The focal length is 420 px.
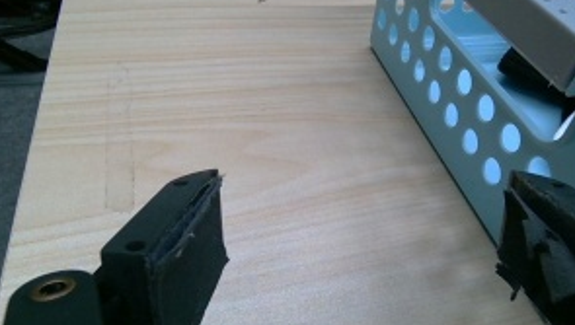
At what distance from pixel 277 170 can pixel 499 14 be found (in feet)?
0.307

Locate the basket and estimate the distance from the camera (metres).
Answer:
(538, 90), 0.200 metres

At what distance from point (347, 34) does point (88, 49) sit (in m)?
0.135

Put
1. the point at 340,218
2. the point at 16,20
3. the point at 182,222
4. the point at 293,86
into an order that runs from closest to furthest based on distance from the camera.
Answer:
the point at 182,222 < the point at 340,218 < the point at 293,86 < the point at 16,20

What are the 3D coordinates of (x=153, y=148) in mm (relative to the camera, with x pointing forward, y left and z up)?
(169, 52, 5)

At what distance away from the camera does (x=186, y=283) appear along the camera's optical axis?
7.7 centimetres

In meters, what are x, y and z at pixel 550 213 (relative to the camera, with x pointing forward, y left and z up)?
(0.075, -0.050, -0.010)

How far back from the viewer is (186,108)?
0.614ft

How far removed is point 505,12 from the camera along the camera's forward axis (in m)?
0.104

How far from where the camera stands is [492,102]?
13.4cm

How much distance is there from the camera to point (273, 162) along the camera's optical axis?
0.553 feet

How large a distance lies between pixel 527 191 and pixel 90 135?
0.509ft

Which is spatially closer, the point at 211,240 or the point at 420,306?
the point at 211,240

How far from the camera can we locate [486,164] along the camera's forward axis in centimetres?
14.1

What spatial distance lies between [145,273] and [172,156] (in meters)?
0.106

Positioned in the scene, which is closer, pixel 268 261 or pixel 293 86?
pixel 268 261

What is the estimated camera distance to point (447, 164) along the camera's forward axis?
16.8 centimetres

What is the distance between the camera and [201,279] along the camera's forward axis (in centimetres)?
8.4
